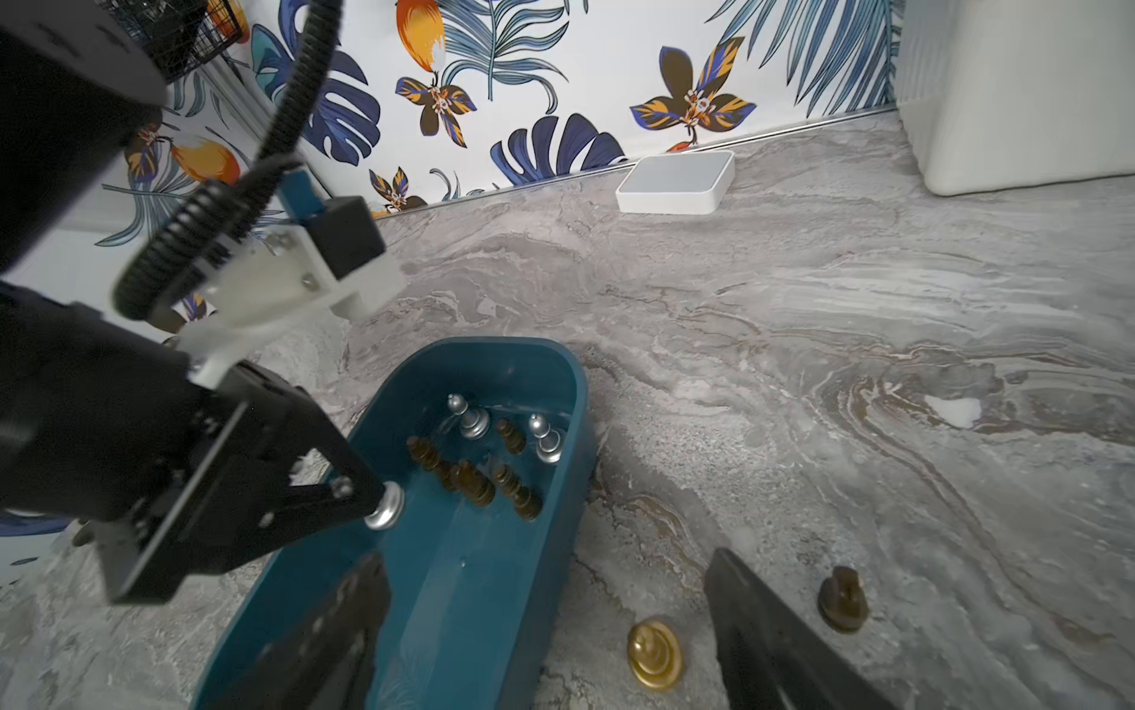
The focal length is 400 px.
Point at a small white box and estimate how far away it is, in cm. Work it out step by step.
Position in the image: (680, 183)
Endpoints: (622, 182), (730, 182)
Size in pixels = 730 - 622 = 108 px
Actual size ≈ 11.0 cm
Distance = focal length · actual size / size in pixels = 400 · 11.0 / 108 = 40.7 cm
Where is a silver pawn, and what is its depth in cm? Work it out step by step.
Position in the image: (474, 418)
Endpoints: (460, 395), (481, 436)
Size in pixels = √((481 - 460)² + (436 - 395)²) = 46 px
Actual size ≈ 3.6 cm
Distance = focal length · actual size / size in pixels = 400 · 3.6 / 46 = 31.3 cm
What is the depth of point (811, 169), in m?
0.37
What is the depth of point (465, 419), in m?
0.31
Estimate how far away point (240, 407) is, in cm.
13.3
